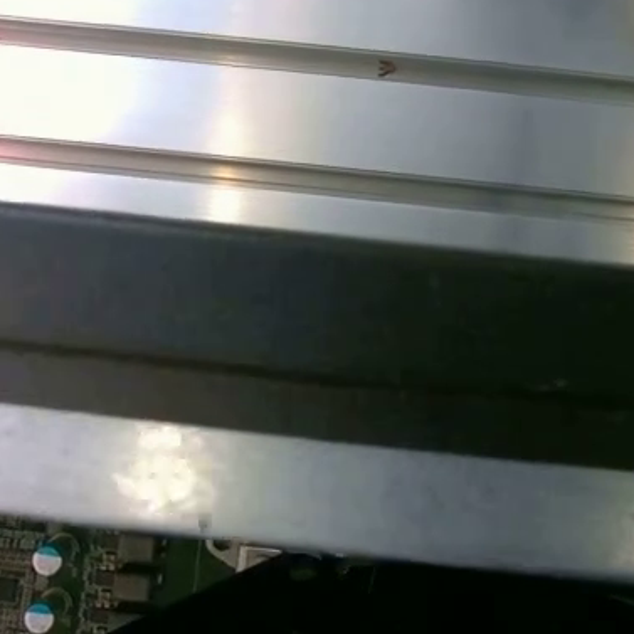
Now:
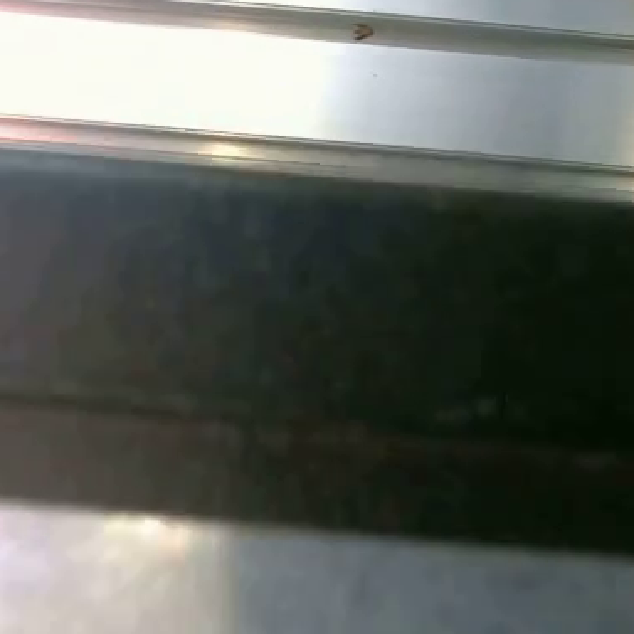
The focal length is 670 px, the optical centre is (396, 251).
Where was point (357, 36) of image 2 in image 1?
[381, 72]
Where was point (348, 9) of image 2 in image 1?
[375, 48]
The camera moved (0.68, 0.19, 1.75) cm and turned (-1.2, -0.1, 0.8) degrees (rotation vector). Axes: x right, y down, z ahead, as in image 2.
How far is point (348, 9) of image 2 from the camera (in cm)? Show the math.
Match in image 1: (375, 48)
Lens distortion: small
Corrected for the turn = (375, 48) rotated by (1.2, 0.1, -0.8) degrees = (373, 33)
Disparity in x = 373 - 348 = 25 px
Pixels from centre = 373 - 396 = -23 px
Depth = (focal length × move right - pixels from centre × move ahead) / disparity = (670 × 0.68 - (-23) × 1.75) / 25 = (455.6 - (-40.25)) / 25 = 495.85 / 25 = 19.8 cm
